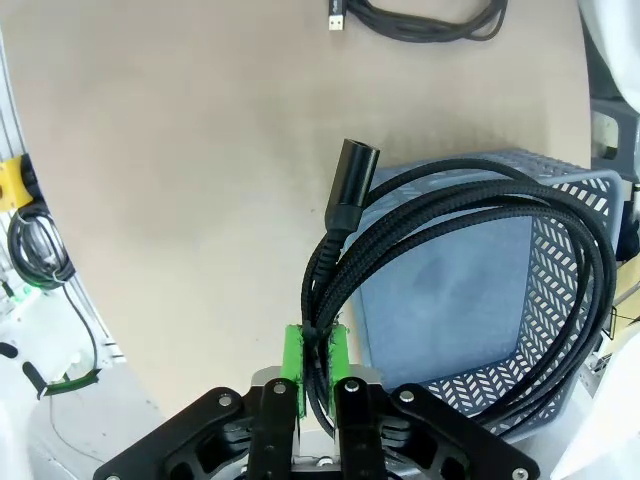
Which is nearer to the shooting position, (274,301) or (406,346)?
(274,301)

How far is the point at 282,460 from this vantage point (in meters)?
0.075

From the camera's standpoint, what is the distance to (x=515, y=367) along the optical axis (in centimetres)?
41.1

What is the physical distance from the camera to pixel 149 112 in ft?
0.920

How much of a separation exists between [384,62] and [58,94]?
0.308 metres

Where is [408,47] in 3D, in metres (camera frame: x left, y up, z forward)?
(-0.075, 0.171, 0.270)

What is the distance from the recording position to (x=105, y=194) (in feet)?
1.014

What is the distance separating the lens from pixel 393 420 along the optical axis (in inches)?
3.84

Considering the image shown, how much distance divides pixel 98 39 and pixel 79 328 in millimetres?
486

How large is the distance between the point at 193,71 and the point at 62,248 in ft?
1.251

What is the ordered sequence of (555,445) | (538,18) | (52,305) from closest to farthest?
(538,18)
(52,305)
(555,445)

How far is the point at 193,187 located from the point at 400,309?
0.804 ft

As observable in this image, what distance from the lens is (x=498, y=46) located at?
0.881 feet

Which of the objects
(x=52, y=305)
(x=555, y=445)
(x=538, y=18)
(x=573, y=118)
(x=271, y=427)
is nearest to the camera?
(x=271, y=427)

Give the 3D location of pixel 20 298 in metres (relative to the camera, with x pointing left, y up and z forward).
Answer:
(0.518, -0.087, 0.467)

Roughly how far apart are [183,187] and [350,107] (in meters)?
0.166

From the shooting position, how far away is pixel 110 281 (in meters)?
0.351

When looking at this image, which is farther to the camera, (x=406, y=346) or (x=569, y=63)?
(x=406, y=346)

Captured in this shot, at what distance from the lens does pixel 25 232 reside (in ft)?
1.497

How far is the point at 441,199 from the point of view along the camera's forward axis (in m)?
0.126

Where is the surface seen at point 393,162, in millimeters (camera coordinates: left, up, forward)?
(-66, 77, 315)

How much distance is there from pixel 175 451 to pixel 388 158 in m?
0.287
